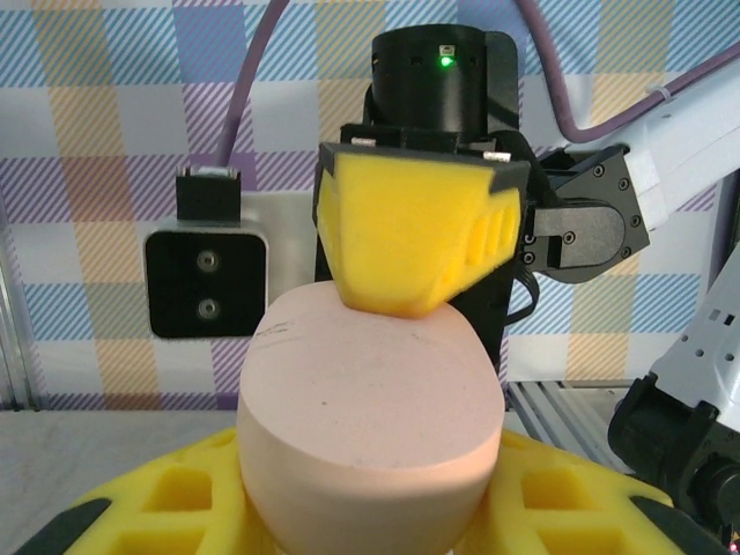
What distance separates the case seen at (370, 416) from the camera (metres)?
Roughly 0.056 metres.

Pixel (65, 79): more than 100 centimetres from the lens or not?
No.

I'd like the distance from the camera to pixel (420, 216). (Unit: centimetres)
8.5 centimetres, roughly.

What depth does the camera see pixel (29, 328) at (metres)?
Close to 0.671 metres.

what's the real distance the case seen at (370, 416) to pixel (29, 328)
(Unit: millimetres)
I'd say 794 millimetres.

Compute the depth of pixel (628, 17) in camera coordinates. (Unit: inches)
Close to 21.9 inches.

